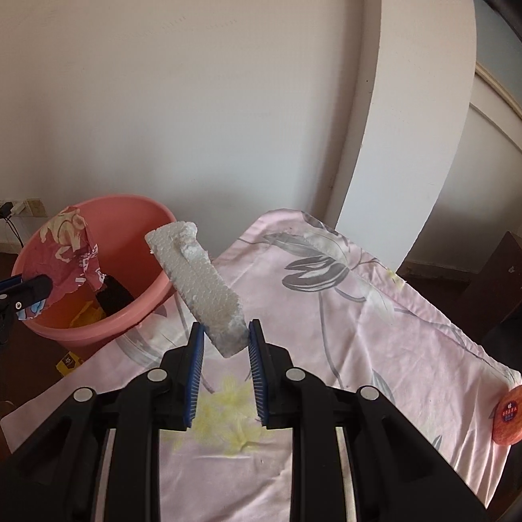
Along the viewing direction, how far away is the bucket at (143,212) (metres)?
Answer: 0.324
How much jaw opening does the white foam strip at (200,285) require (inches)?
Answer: 1.0
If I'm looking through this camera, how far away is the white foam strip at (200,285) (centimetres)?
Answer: 13.6
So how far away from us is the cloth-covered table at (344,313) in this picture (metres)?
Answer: 0.239
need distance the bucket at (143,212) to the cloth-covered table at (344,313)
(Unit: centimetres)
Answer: 28.3
